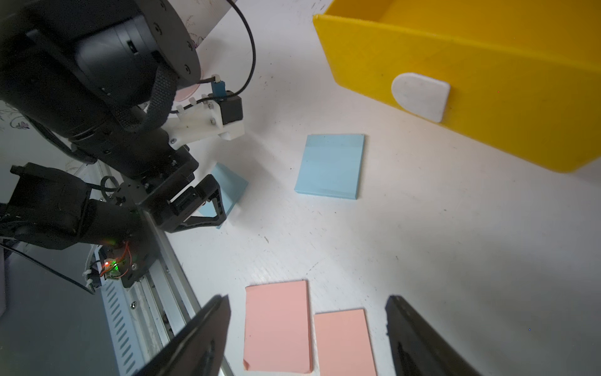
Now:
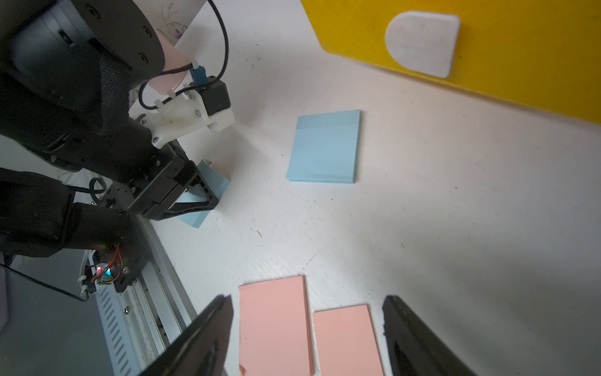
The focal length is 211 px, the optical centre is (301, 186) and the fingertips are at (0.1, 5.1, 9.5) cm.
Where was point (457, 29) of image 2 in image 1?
[448, 92]
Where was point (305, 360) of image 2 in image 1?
[305, 358]
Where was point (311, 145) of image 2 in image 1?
[319, 162]
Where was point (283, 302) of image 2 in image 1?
[287, 303]
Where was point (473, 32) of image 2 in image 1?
[460, 92]
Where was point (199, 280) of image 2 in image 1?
[206, 280]
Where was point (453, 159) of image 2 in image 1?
[443, 185]
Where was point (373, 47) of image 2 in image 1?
[380, 89]
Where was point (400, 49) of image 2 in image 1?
[403, 97]
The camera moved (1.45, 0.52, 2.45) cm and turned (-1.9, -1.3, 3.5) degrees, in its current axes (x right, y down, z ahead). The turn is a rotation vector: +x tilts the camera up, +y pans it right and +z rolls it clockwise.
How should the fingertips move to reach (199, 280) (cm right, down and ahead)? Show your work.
Match in image 1: (206, 280)
Lens distortion: small, but non-square pixels can throw off triangulation
Estimated depth ~ 26.1 cm
Right of the camera ~ -12.7 cm
Down from the camera ~ 10.8 cm
Offset = (right, down, depth) - fingertips = (-12.7, 10.8, 26.1) - (0.1, 5.1, 9.5) = (-12.8, 5.7, 16.6) cm
Between the fingers? no
